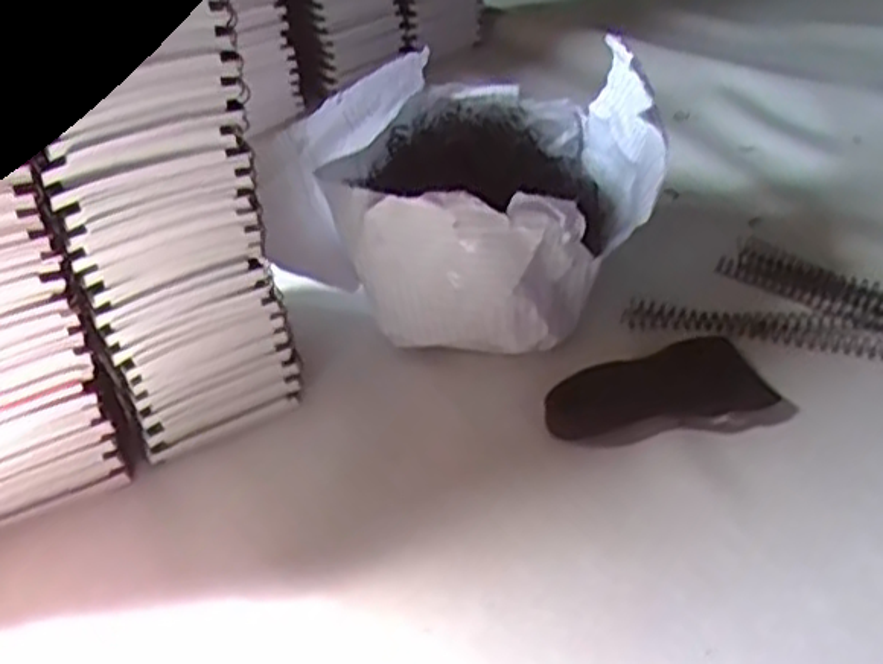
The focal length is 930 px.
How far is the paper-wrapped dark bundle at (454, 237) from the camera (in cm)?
60.4
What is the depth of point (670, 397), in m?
0.495
